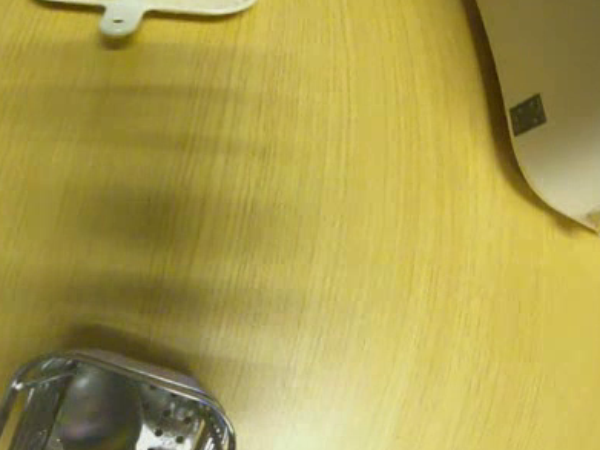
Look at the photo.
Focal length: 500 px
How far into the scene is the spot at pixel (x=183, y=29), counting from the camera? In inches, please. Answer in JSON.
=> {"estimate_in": 11.6}
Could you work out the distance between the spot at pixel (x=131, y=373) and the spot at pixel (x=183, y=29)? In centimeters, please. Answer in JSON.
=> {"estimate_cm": 23.7}
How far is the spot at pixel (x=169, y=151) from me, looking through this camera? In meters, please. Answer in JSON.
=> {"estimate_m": 0.264}
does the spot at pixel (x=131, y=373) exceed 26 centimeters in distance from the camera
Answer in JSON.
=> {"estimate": false}
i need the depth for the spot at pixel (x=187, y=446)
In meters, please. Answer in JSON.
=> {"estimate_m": 0.201}
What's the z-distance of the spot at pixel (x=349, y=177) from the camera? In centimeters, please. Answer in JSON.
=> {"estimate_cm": 27.8}
